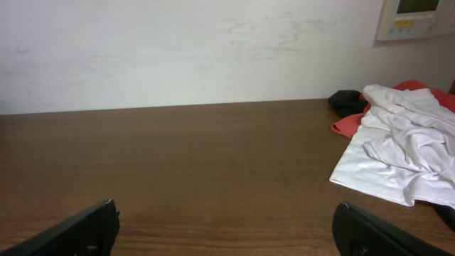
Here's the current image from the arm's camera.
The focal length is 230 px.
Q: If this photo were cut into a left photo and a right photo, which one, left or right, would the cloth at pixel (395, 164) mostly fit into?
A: Right
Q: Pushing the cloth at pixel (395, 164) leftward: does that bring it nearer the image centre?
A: Yes
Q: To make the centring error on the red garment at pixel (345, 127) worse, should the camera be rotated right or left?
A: Left
